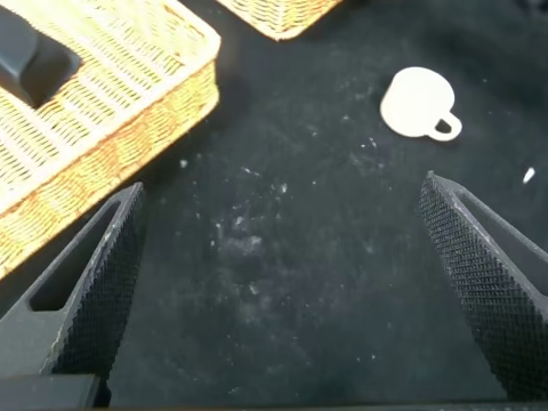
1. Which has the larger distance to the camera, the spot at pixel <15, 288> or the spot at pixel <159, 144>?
The spot at pixel <159, 144>
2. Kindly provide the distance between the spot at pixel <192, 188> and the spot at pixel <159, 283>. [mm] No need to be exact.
84 mm
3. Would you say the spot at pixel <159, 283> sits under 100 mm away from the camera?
No
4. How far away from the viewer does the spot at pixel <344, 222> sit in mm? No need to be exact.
315 mm
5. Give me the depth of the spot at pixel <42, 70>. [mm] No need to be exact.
307 mm
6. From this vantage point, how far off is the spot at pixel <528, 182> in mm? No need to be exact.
353 mm
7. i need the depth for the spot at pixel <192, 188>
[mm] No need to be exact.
312 mm
